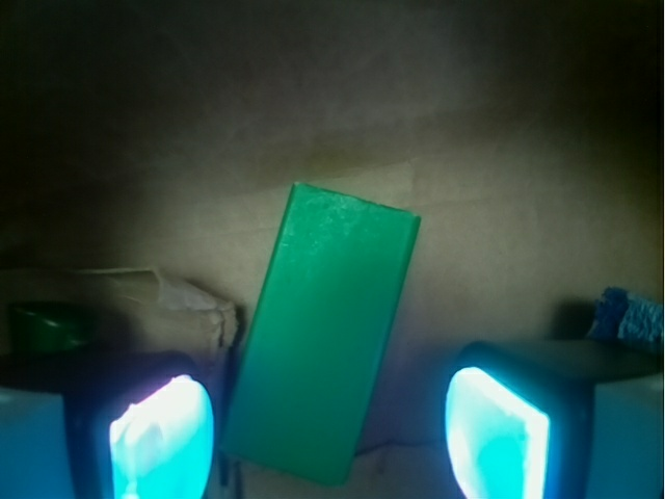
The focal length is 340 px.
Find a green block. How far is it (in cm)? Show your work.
Pixel: (323, 333)
Edges: (279, 469), (359, 199)
Apparent span = sqrt((359 - 279)**2 + (469 - 199)**2) = 282 px
Physical span ~ 5.9 cm
Distance = focal length * physical span / apparent span = 340 * 5.9 / 282 = 7.1 cm
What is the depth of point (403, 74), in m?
0.068
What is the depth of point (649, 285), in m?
0.081
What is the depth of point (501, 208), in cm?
8.2
